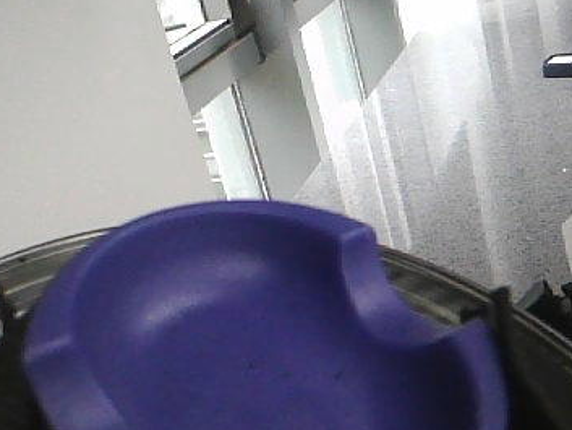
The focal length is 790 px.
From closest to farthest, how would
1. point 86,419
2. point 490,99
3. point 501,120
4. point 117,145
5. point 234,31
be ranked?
point 86,419
point 117,145
point 501,120
point 490,99
point 234,31

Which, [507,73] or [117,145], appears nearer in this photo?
[117,145]

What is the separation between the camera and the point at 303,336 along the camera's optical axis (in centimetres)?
10.4

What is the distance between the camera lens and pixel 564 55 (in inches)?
47.43

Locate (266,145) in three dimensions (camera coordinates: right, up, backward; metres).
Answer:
(-0.044, 0.158, -1.793)

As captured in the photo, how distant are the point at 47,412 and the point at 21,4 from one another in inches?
21.73

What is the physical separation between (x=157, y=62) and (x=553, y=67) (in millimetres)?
695

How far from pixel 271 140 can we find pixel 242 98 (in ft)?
0.383

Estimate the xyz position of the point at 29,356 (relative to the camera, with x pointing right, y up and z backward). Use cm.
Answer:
(-2.8, -1.5, -8.9)

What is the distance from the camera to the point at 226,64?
5.196 ft

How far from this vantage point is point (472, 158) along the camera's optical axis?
100.3 centimetres

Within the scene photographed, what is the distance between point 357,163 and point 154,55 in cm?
41.2

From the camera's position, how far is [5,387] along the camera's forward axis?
0.288 feet

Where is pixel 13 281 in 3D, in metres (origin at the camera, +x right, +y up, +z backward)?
(-0.058, -0.014, -0.171)

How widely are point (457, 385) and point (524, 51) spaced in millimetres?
1355

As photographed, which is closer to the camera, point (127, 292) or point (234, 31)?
point (127, 292)

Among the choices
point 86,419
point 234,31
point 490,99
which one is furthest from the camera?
point 234,31

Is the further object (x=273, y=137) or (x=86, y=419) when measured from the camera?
(x=273, y=137)

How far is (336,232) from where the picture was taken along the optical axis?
109 mm

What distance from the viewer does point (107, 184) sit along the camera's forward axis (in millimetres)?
672

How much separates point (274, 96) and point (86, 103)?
1100 millimetres

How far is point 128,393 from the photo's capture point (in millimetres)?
97

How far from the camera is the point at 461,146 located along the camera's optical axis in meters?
1.042
